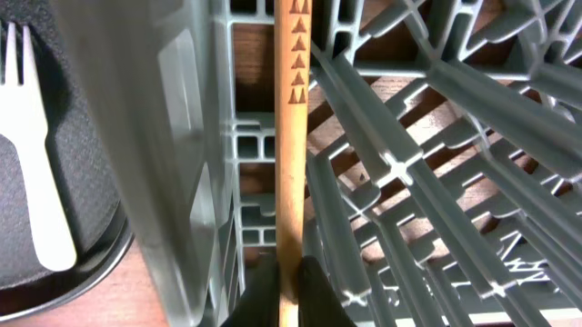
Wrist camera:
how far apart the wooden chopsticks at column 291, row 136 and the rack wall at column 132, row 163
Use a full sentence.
distance from the wooden chopsticks at column 291, row 136 to the rack wall at column 132, row 163 is roughly 39 mm
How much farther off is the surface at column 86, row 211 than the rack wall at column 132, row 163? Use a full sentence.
With the rack wall at column 132, row 163 set to zero depth, the surface at column 86, row 211 sits at 129 mm.
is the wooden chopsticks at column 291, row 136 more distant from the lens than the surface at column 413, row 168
no
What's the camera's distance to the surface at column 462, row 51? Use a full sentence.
The distance between the lens and the surface at column 462, row 51 is 130 mm.
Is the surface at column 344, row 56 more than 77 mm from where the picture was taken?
yes
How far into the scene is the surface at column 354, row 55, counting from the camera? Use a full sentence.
From where the picture was taken, the surface at column 354, row 55 is about 137 mm away.
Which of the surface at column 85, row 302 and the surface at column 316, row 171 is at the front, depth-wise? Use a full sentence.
Comparing how far the surface at column 85, row 302 and the surface at column 316, row 171 are from the camera, the nearer is the surface at column 316, row 171.
